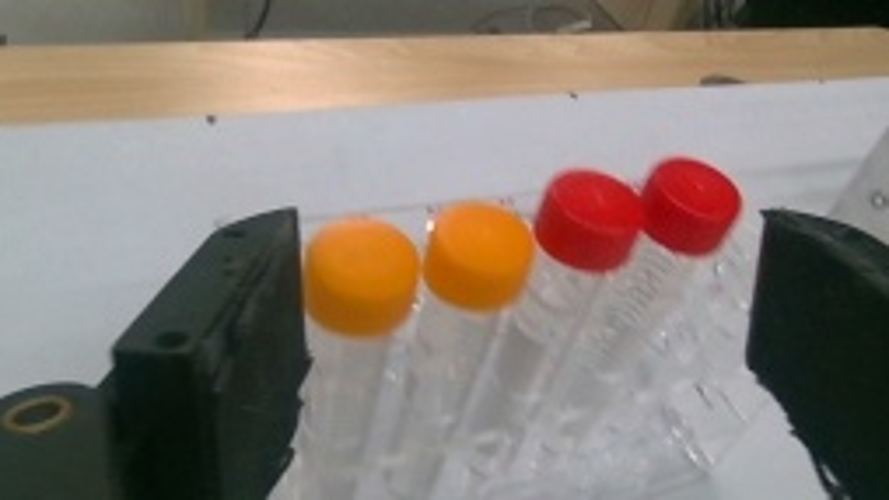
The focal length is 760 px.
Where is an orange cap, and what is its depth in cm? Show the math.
Location: (362, 270)
Endpoints: (362, 218), (362, 333)
Apparent size = 333 − 218 = 115 px
Real size ≈ 2.1 cm
Distance from the camera = focal length × real size ÷ apparent size = 760 × 2.1 ÷ 115 = 13.9 cm
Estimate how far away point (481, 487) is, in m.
0.215
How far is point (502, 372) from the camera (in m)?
0.183
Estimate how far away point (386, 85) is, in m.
0.442
